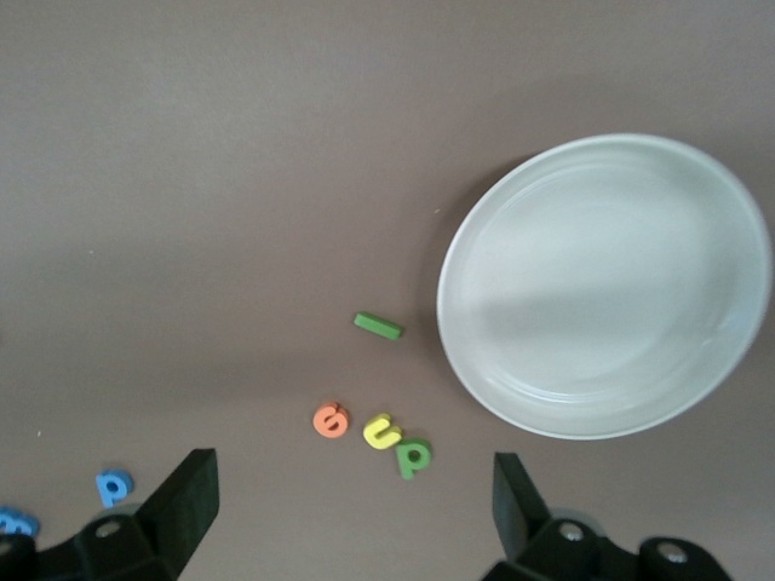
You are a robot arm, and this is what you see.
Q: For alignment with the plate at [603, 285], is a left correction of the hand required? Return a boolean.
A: false
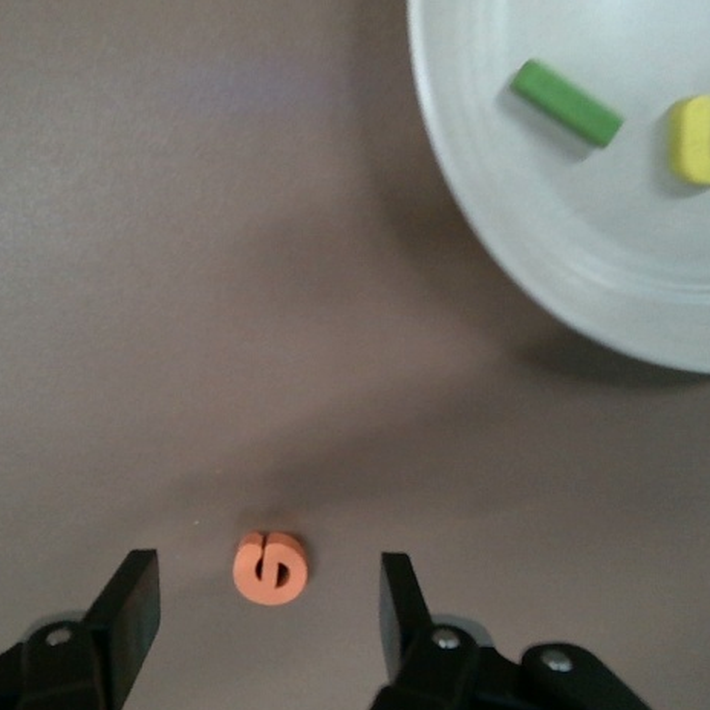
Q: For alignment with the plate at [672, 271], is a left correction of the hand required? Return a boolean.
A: false
